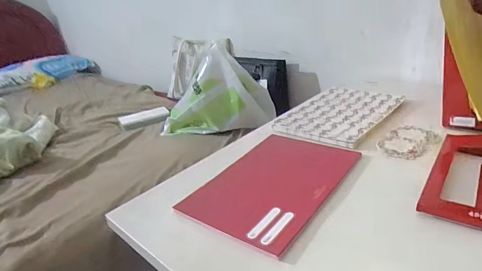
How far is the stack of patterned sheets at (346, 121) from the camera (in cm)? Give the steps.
Opposite edges: (271, 127), (404, 97)
Actual size ≈ 28.7 cm
Apparent size = √((404 - 271)² + (127 - 97)²) = 136 px
Focal length ≈ 330 px
Depth = focal length · actual size / apparent size = 330 · 28.7 / 136 = 69.6 cm
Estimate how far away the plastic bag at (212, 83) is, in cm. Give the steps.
Opposite edges: (166, 118), (275, 118)
Actual size ≈ 30.8 cm
Apparent size = 275 - 166 = 109 px
Depth = focal length · actual size / apparent size = 330 · 30.8 / 109 = 93.2 cm
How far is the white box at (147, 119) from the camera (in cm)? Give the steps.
Opposite edges: (119, 124), (170, 112)
Actual size ≈ 18.2 cm
Apparent size = √((170 - 119)² + (124 - 112)²) = 52 px
Depth = focal length · actual size / apparent size = 330 · 18.2 / 52 = 115.5 cm
